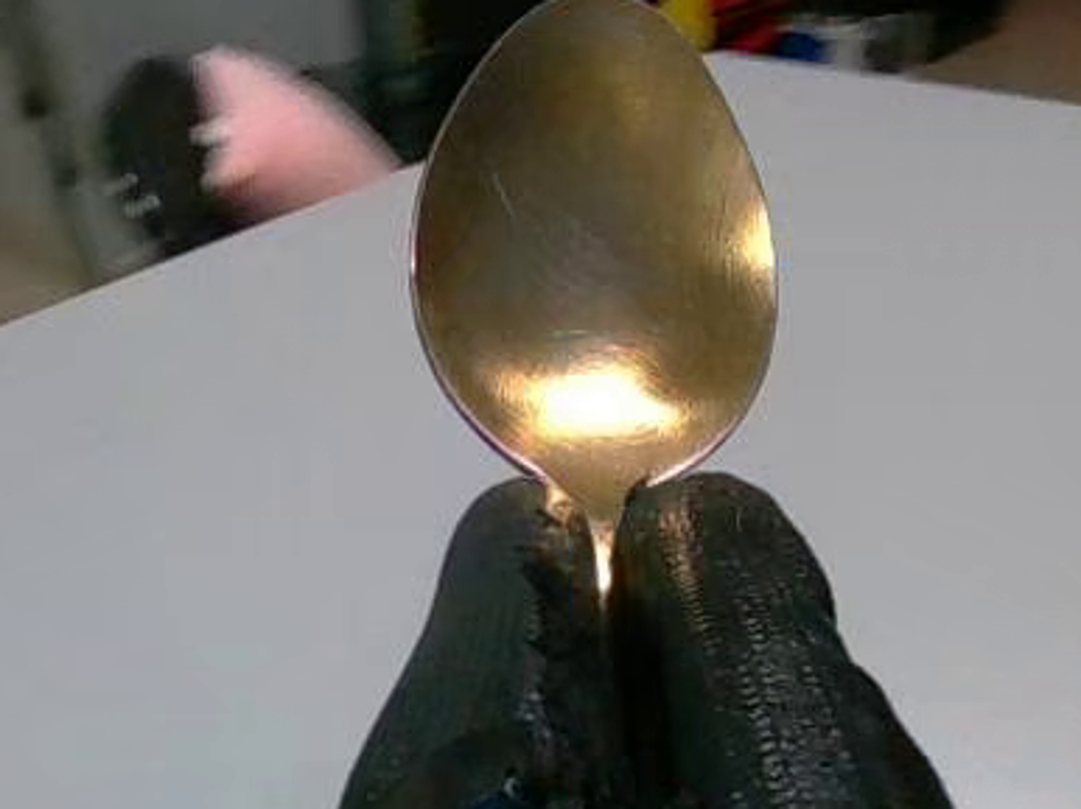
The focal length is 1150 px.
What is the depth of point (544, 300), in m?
0.119
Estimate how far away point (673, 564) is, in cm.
8.2
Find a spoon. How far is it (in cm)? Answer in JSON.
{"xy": [595, 306], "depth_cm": 11.9}
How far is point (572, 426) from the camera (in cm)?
11.7
